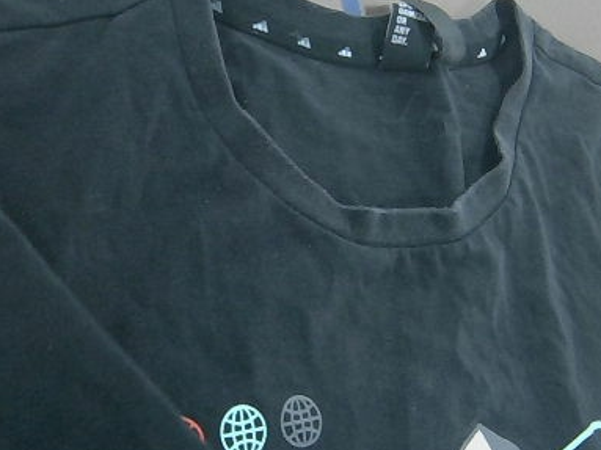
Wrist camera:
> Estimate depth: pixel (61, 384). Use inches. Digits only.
8.2
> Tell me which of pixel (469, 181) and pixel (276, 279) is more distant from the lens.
pixel (469, 181)
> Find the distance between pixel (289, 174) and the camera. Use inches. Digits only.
11.1
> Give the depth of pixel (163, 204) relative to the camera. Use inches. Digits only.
10.0
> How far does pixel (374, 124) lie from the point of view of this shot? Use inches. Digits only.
12.5
